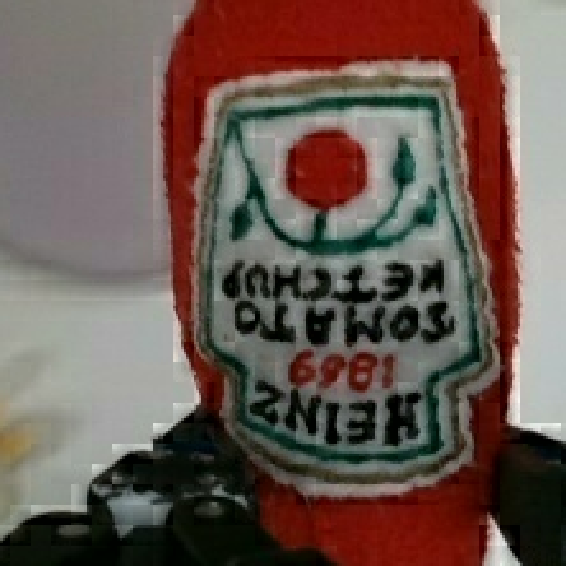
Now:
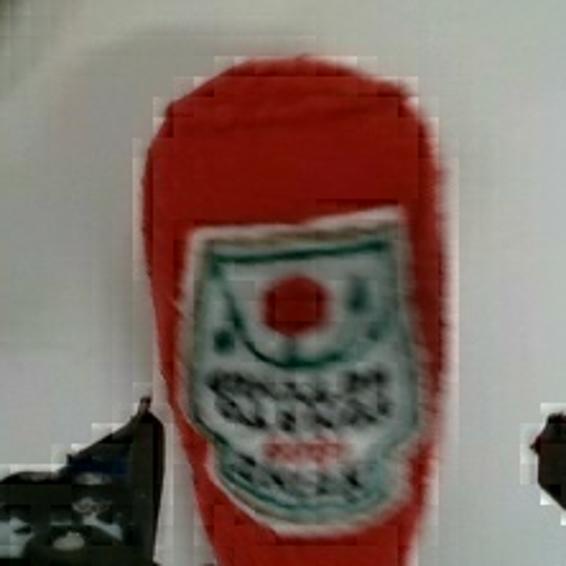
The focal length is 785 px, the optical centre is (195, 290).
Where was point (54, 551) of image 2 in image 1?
on the gripper
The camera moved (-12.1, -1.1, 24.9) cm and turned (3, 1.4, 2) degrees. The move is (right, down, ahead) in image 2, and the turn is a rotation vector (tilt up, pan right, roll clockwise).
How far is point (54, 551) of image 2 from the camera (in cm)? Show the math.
In image 1: it moves with the camera, so can't triangulate
Depth by eye ≈ 9.9 cm
